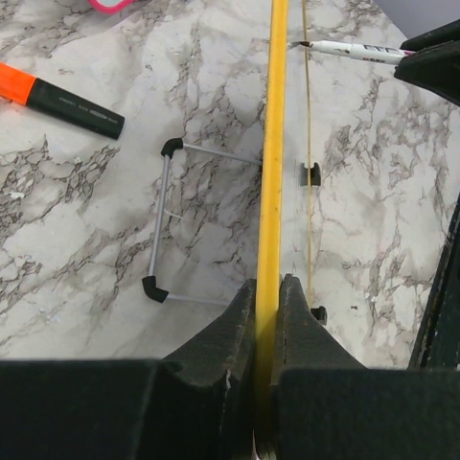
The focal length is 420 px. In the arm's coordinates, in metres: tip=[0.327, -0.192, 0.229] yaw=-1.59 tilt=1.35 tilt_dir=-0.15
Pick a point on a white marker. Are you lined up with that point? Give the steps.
White marker: pixel (369, 53)
Where the gripper would land if it went straight down: (141, 364)
Gap right in the image ≈ 0.081 m
Gap up in the image ≈ 0.183 m
Image right, in the arm's axes = (cos(yaw), sin(yaw)) = (cos(-1.59), sin(-1.59)) = (-0.019, -1.000)
Image up, in the arm's axes = (-sin(yaw), cos(yaw)) = (1.000, -0.019)
Move = gap right * image right + gap up * image up = 0.081 * (-0.019, -1.000) + 0.183 * (1.000, -0.019) = (0.181, -0.084) m
Goal = tip + move = (0.327, -0.192) + (0.181, -0.084) = (0.508, -0.276) m
Distance to move = sqrt(0.181^2 + (-0.084)^2) = 0.200 m
Lined up (within 0.02 m)? 0.200 >= 0.02, so no
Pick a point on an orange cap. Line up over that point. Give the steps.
Orange cap: pixel (3, 80)
Where the gripper would land if it went straight down: (141, 364)
Gap right in the image ≈ -0.141 m
Gap up in the image ≈ 0.200 m
Image right, in the arm's axes = (cos(yaw), sin(yaw)) = (cos(-1.59), sin(-1.59)) = (-0.019, -1.000)
Image up, in the arm's axes = (-sin(yaw), cos(yaw)) = (1.000, -0.019)
Move = gap right * image right + gap up * image up = -0.141 * (-0.019, -1.000) + 0.200 * (1.000, -0.019) = (0.203, 0.137) m
Goal = tip + move = (0.327, -0.192) + (0.203, 0.137) = (0.530, -0.055) m
Distance to move = sqrt(0.203^2 + 0.137^2) = 0.245 m
Lined up to begin with (within 0.02 m)? 0.245 >= 0.02, so no
